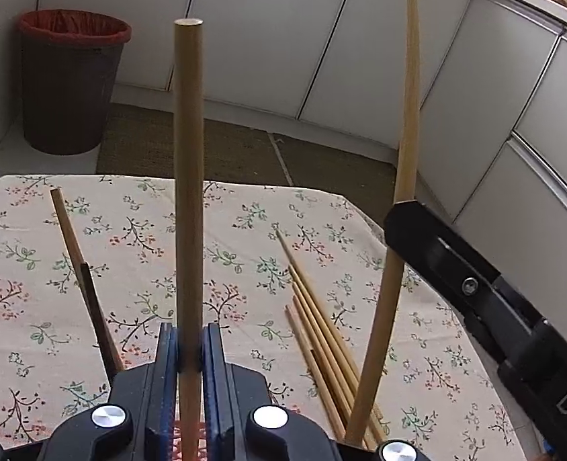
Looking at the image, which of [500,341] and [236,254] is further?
[236,254]

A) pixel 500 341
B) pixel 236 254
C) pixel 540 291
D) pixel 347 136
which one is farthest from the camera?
pixel 347 136

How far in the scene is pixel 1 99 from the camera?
741mm

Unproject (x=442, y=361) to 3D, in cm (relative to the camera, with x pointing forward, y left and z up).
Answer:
(44.2, -19.1, -14.8)

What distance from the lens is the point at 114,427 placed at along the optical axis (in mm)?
70

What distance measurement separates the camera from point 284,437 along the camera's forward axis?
7.5cm

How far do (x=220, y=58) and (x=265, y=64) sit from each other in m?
0.128

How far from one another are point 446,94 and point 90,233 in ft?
3.896

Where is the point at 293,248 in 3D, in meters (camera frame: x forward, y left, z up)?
(0.475, -0.011, -0.021)

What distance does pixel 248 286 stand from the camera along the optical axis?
41.1cm

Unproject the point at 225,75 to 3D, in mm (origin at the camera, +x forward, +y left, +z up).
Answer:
(1111, 151, 438)

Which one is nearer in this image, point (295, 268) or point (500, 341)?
point (500, 341)

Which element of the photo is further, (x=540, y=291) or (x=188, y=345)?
(x=540, y=291)

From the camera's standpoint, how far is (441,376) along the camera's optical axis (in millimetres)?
423

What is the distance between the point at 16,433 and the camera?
0.215 meters

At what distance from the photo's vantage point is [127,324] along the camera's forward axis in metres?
0.325

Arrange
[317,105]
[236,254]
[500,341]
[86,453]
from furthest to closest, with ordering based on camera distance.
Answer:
1. [317,105]
2. [236,254]
3. [500,341]
4. [86,453]

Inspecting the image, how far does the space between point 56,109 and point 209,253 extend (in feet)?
2.030

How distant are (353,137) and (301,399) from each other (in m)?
1.133

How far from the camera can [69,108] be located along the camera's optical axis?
788mm

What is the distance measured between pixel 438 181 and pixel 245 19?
738 millimetres

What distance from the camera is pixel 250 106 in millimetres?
1202

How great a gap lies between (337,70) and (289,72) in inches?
5.89
